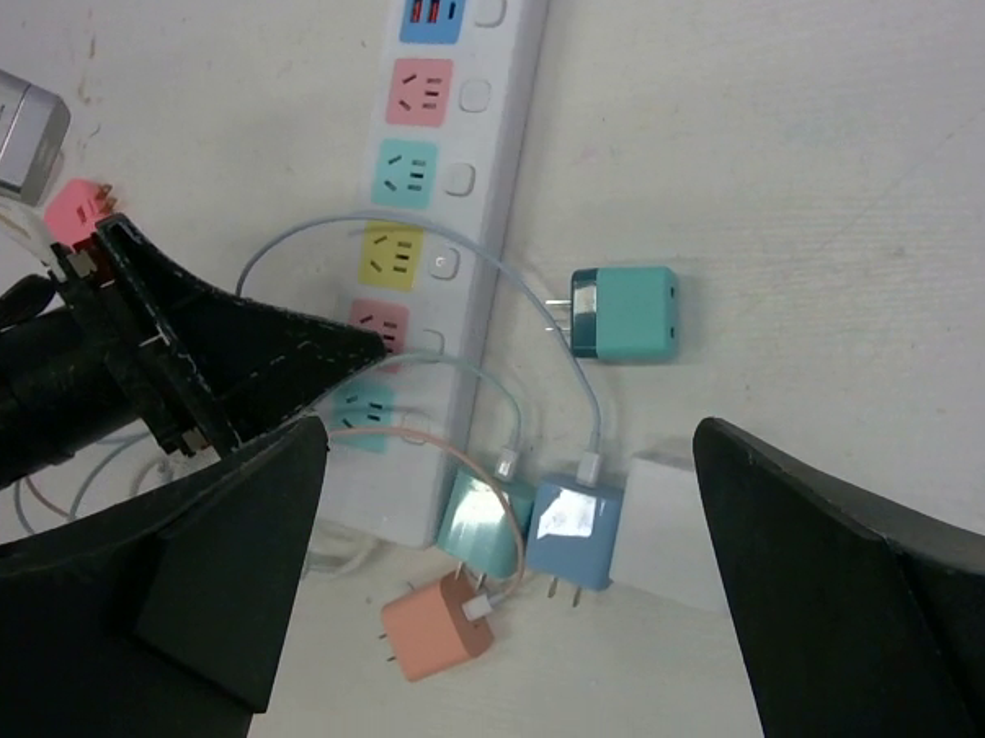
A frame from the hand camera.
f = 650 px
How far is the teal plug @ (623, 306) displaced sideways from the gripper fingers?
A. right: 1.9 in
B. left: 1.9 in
A. right: 1.9 in

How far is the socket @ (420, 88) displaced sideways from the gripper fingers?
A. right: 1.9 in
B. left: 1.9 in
B. left: 1.9 in

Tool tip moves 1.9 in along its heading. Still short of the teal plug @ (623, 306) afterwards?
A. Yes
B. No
A. Yes

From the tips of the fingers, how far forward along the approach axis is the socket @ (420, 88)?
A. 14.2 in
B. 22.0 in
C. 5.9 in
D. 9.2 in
D. 9.2 in

